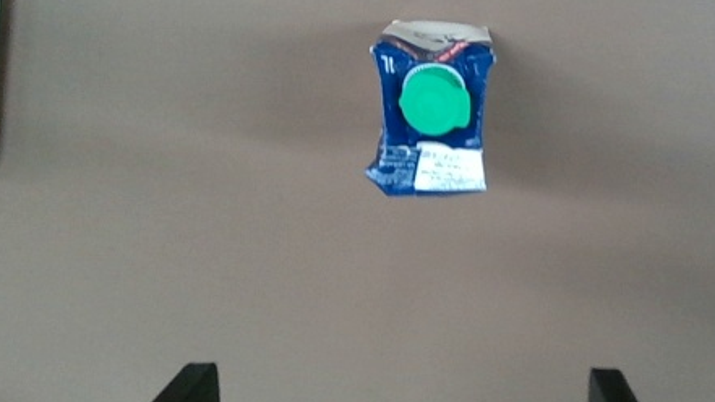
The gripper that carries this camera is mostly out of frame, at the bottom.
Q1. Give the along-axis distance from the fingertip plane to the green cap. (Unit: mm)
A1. 146 millimeters.

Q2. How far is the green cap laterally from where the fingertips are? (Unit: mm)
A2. Right by 4 millimeters.

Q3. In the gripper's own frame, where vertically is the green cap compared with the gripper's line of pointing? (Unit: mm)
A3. Up by 71 millimeters.

